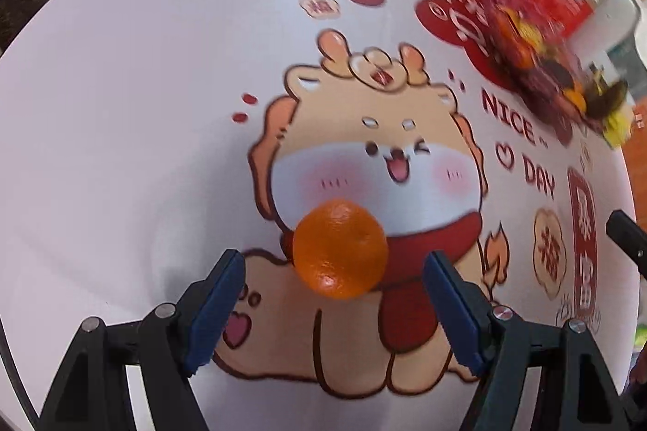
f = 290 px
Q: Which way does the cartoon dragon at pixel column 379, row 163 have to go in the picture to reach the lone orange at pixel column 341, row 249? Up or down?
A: down
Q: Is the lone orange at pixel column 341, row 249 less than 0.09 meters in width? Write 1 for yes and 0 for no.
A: 1
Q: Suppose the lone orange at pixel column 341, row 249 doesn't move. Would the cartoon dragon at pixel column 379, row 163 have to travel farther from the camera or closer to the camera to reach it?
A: closer
